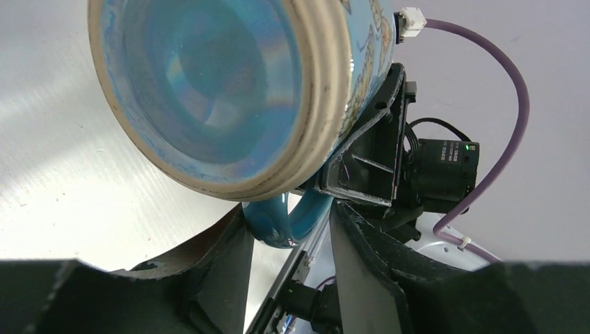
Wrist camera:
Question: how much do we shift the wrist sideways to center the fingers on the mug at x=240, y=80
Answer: Maybe 0.016 meters left.

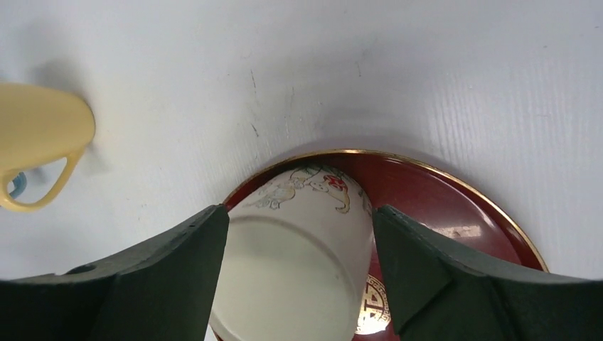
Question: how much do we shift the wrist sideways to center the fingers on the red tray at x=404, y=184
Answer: Maybe 0.084 meters right.

